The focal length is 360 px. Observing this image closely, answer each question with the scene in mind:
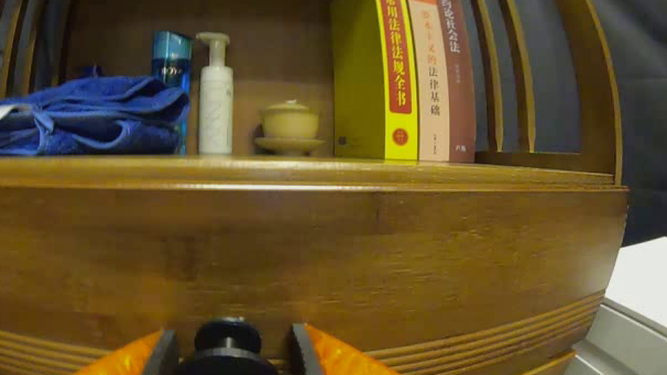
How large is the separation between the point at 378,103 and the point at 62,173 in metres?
0.33

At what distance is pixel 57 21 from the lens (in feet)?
1.19

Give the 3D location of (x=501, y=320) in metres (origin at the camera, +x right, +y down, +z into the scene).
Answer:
(0.106, 0.087, 0.186)

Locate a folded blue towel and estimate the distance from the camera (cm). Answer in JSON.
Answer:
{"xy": [75, 116], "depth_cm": 20.2}

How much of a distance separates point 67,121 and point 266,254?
190 mm

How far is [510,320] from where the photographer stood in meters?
0.19

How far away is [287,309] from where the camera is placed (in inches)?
5.82

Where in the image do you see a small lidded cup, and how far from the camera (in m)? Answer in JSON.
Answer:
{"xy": [287, 124], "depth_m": 0.429}

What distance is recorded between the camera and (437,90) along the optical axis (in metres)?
0.38

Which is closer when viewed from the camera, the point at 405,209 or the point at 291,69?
the point at 405,209

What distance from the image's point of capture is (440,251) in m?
0.17

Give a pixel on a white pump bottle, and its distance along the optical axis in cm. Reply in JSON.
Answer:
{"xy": [215, 99], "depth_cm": 43.3}

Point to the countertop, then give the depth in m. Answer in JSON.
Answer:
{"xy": [231, 168], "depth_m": 0.144}

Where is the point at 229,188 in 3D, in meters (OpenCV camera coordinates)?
(-0.041, 0.000, 0.139)

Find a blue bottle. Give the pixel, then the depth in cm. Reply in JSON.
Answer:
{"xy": [173, 59], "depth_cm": 39.3}

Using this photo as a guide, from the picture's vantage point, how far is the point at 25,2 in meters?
0.26

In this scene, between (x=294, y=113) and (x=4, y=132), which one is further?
(x=294, y=113)

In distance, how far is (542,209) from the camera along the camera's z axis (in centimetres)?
18.8

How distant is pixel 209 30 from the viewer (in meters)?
0.47

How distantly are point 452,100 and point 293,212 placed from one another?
0.32m

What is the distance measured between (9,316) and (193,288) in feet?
0.33
